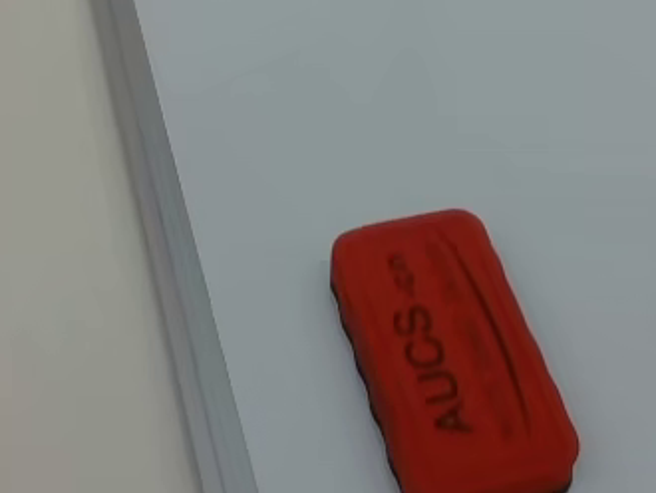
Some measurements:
Relative to the camera, pixel (x=130, y=162) sits at a depth of 47.5 cm.
When pixel (x=350, y=72) and pixel (x=106, y=438) are compared by distance to the camera, the closer is pixel (x=106, y=438).
Along the camera's viewing axis, pixel (x=639, y=96) is 50.1 cm out.
Depth-wise, of pixel (x=332, y=12) and pixel (x=98, y=281), the nearer is pixel (x=98, y=281).
